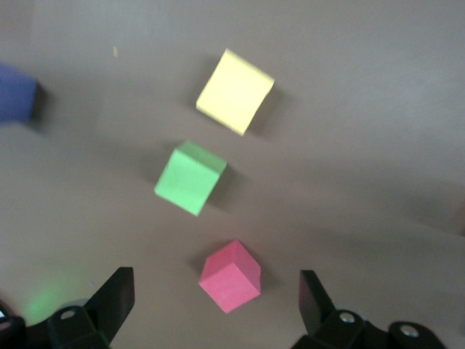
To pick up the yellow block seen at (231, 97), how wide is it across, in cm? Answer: 5.8 cm.
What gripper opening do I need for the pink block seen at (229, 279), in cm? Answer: 8.1 cm.
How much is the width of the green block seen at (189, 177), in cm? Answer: 5.9 cm.
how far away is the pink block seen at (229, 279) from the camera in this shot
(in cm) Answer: 36.4 cm.
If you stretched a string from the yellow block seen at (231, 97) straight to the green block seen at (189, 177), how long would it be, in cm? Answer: 10.1 cm.
